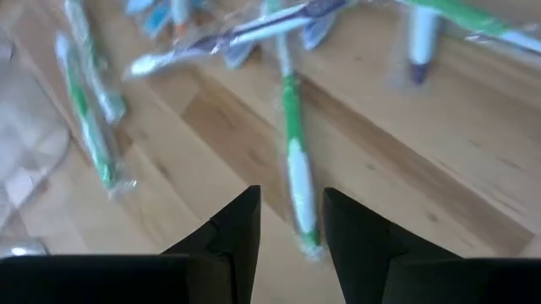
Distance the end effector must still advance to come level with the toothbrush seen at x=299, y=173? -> 67 mm
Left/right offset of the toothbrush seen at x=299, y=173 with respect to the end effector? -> right: 7 mm
